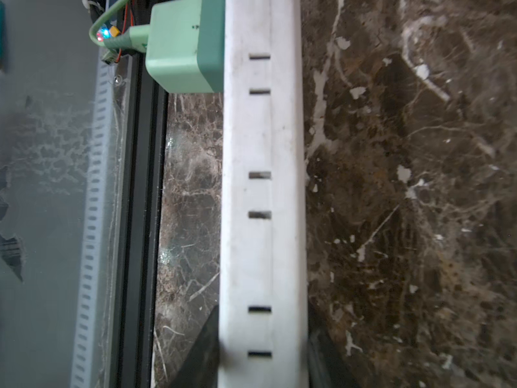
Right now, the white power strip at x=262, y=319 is 31 millimetres from the gripper tips.
